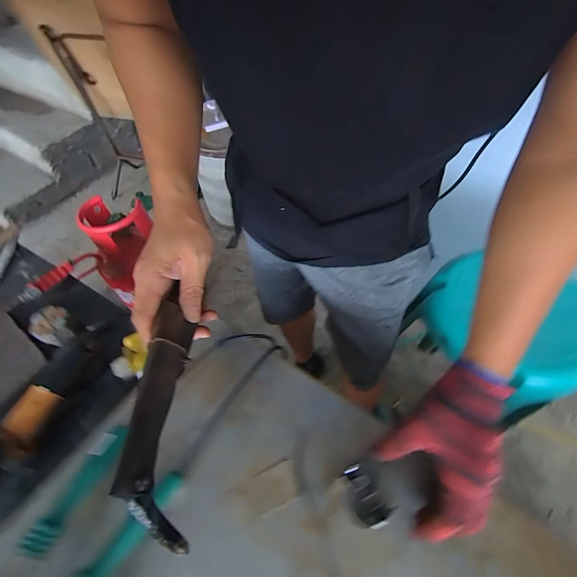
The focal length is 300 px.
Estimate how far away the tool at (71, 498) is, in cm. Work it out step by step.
Edge pixels: (127, 428), (26, 556)
Physical span across the view ≈ 18.1 cm
Span in pixels = sqrt((127 - 26)^2 + (556 - 428)^2) = 163 px
Distance from the camera = focal length * physical span / span in pixels = 300 * 18.1 / 163 = 33.3 cm
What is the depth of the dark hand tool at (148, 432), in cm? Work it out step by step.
Edge pixels: (174, 280), (165, 548)
Physical span across the view ≈ 21.4 cm
Span in pixels = sqrt((174 - 165)^2 + (548 - 280)^2) = 268 px
Distance from the camera = focal length * physical span / span in pixels = 300 * 21.4 / 268 = 24.0 cm
